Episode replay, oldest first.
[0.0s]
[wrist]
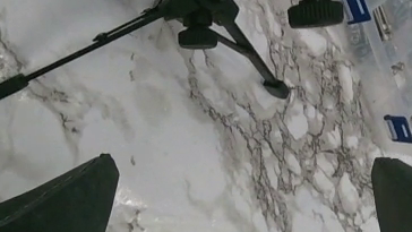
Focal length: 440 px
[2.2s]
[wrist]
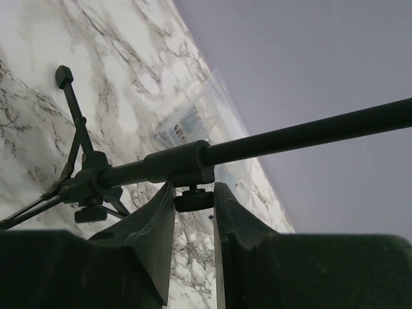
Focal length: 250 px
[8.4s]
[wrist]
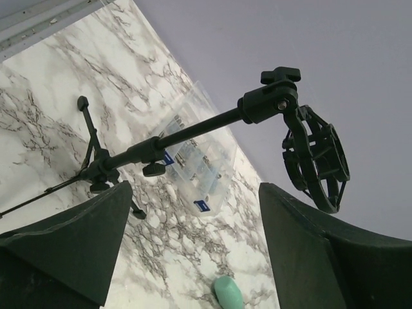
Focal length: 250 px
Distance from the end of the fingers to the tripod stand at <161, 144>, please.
About 9.6 cm
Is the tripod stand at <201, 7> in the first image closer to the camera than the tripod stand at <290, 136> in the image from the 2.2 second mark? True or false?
False
